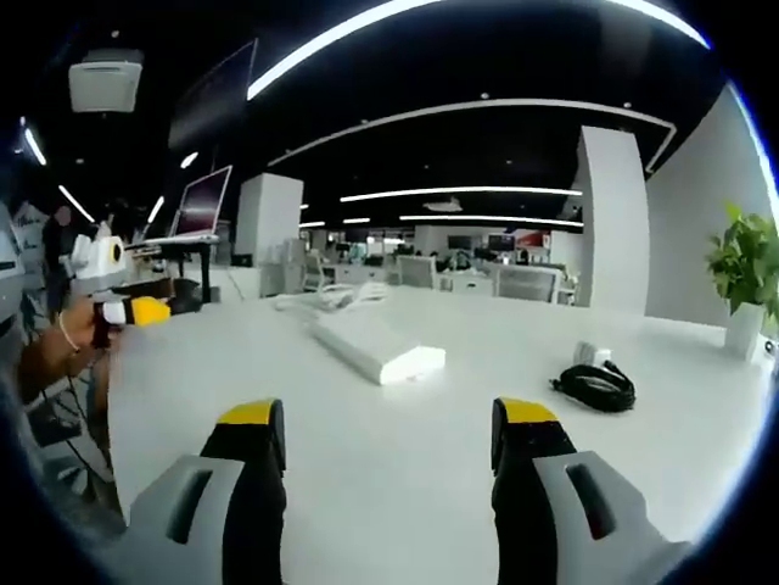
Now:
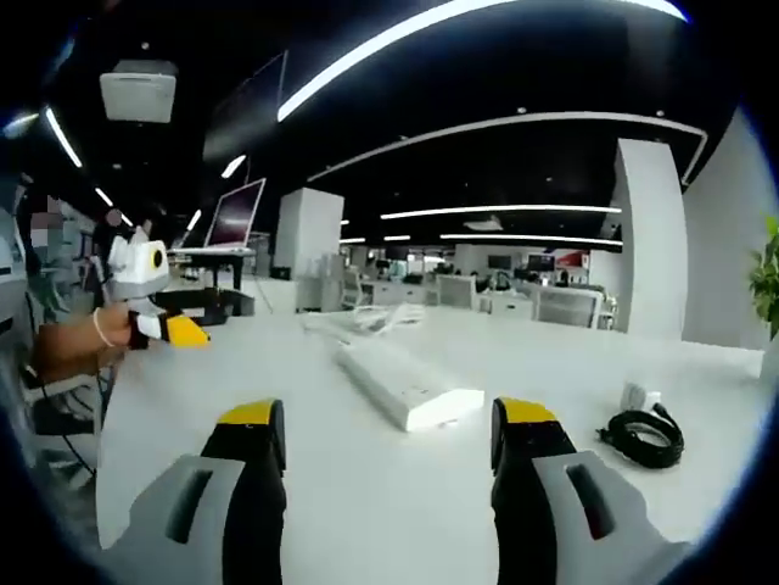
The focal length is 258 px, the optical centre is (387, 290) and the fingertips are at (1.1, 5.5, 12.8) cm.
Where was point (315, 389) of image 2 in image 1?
[296, 359]
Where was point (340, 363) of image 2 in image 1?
[314, 336]
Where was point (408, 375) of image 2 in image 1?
[378, 339]
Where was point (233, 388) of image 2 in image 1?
[219, 372]
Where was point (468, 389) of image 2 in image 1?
[432, 347]
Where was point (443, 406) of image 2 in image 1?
[412, 362]
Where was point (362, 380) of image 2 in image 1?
[335, 348]
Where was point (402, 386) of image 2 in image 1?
[373, 347]
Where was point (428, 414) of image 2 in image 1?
[399, 368]
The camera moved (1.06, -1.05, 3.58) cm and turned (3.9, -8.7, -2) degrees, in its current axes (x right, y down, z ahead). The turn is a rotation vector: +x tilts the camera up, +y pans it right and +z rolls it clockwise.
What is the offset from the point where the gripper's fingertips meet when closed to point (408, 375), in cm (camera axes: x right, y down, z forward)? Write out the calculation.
Same point in image 1: (378, 339)
Lens distortion: too large to triangulate
Estimated depth ~ 27.4 cm
Right of the camera ~ 2.3 cm
Down from the camera ~ 9.5 cm
From the fingertips = (right, down, depth) - fingertips = (2.3, 9.5, 27.4) - (1.1, 5.5, 12.8) = (1.2, 4.0, 14.6) cm
Between the fingers? no
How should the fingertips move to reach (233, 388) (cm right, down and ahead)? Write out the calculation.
Same point in image 1: (219, 372)
Lens distortion: too large to triangulate
Estimated depth ~ 23.6 cm
Right of the camera ~ -17.3 cm
Down from the camera ~ 10.9 cm
From the fingertips = (right, down, depth) - fingertips = (-17.3, 10.9, 23.6) - (1.1, 5.5, 12.8) = (-18.4, 5.4, 10.8) cm
Between the fingers? no
